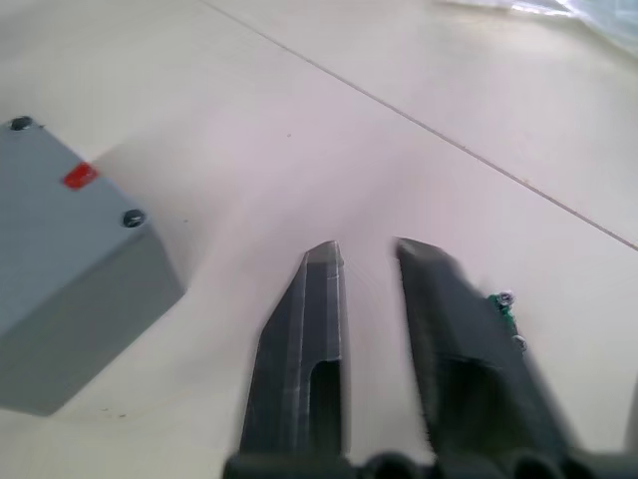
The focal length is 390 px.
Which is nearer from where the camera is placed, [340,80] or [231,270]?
[231,270]

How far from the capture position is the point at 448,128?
210mm

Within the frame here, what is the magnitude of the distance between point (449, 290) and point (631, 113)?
0.768 feet

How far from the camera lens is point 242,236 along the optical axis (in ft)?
0.55

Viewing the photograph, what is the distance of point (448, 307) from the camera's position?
0.07m

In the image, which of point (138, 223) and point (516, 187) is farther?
point (516, 187)

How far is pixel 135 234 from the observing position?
4.49 inches

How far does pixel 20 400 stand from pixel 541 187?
22.7 centimetres

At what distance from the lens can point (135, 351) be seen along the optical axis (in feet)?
0.46

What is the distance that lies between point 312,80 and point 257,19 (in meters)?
0.07

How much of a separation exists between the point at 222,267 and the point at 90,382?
0.06m

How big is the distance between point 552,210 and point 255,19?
0.705ft

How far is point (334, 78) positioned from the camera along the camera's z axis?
227mm

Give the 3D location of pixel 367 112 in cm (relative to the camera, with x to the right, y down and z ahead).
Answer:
(2.6, -6.7, 21.1)

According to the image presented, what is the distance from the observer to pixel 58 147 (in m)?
0.13

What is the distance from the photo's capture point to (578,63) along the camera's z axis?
9.75 inches

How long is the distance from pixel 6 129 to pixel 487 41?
0.27 meters

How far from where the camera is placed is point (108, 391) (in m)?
0.13

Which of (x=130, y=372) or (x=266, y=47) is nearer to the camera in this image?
(x=130, y=372)

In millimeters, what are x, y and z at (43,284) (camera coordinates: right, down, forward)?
(-74, 13, 103)

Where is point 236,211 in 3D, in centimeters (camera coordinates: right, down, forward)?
(-3.6, -1.1, 17.2)
